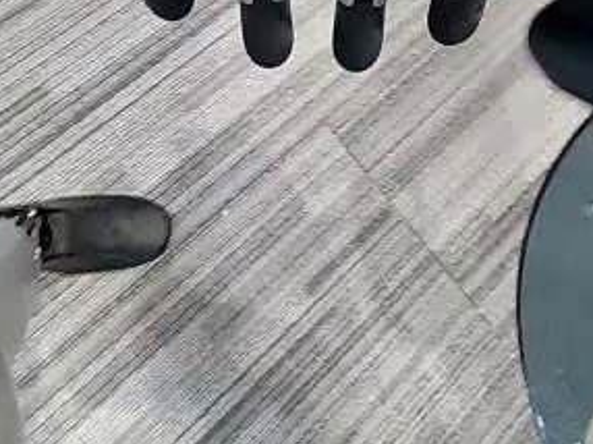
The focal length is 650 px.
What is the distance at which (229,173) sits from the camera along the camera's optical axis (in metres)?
0.58

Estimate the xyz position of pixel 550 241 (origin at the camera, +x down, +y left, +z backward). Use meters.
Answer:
(0.012, -0.149, -0.369)

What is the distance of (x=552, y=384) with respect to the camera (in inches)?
14.87

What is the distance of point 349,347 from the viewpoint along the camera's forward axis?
1.955 feet

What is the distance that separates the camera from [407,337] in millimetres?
610

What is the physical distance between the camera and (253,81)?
0.59 m

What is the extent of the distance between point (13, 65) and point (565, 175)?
440 mm

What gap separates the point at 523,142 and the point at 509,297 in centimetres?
16.5

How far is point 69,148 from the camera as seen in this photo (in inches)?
21.47

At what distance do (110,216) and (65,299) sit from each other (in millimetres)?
78

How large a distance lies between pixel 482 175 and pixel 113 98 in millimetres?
365

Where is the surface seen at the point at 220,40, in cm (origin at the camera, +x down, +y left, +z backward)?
(-16.8, 7.0, -58.7)

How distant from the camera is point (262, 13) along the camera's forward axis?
0.17 metres

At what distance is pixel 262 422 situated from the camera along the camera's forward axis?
0.57 m

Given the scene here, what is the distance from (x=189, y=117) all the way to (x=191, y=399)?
24.6 cm

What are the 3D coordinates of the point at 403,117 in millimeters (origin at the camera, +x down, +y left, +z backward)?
(-105, -107, -629)

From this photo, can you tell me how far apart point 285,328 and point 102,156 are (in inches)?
8.64

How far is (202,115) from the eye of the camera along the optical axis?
577 mm
